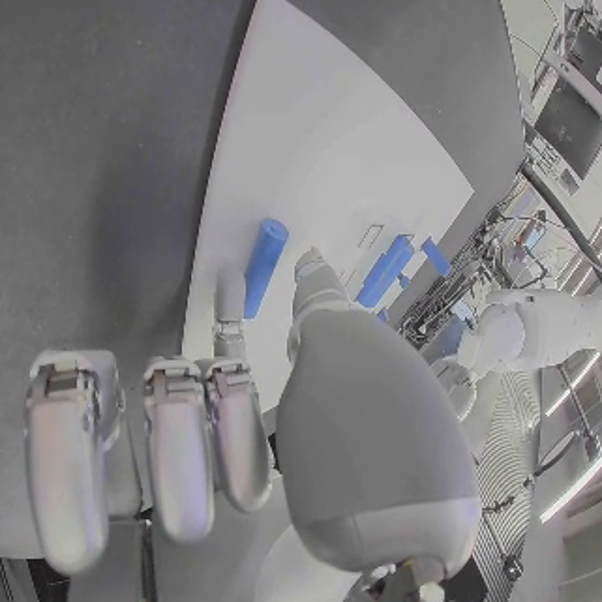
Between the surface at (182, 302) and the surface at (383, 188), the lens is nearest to the surface at (182, 302).
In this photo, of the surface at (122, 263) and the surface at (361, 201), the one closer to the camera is the surface at (122, 263).
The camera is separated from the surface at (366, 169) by 153 millimetres.
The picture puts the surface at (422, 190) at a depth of 217 millimetres.
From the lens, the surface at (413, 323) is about 827 millimetres away.
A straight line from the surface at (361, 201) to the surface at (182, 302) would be 129 millimetres long.
